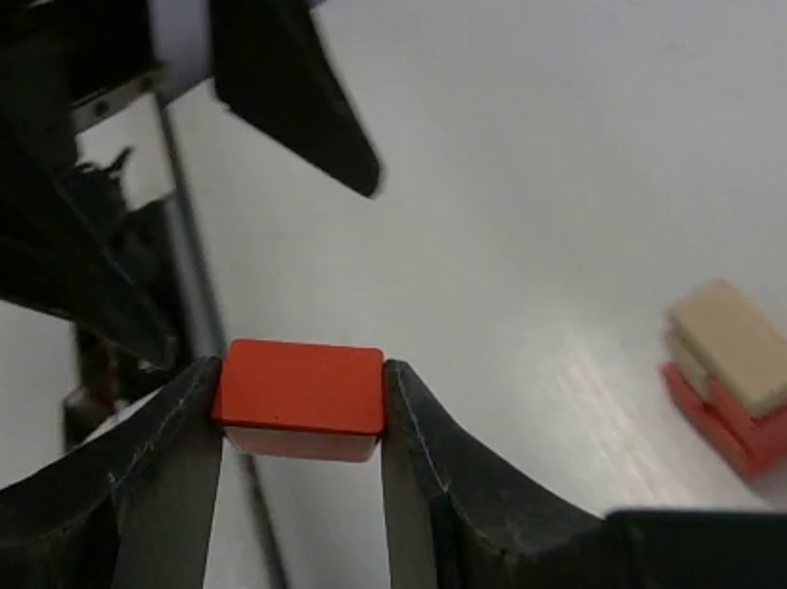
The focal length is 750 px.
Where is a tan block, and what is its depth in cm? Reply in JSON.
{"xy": [720, 324], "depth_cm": 32.6}
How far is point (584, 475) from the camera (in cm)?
39.1
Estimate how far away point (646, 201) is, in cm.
46.1
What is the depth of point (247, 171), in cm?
66.3
